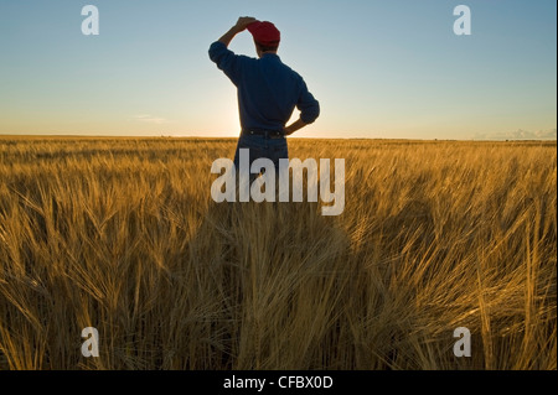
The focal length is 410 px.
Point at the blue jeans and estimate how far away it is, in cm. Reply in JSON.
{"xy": [262, 147], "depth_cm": 275.3}
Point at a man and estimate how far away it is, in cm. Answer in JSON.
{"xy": [264, 92], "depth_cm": 268.5}
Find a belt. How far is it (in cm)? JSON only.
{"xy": [264, 133], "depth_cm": 275.7}
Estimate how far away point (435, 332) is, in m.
1.238
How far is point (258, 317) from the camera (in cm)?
117.5
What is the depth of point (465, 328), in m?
1.220
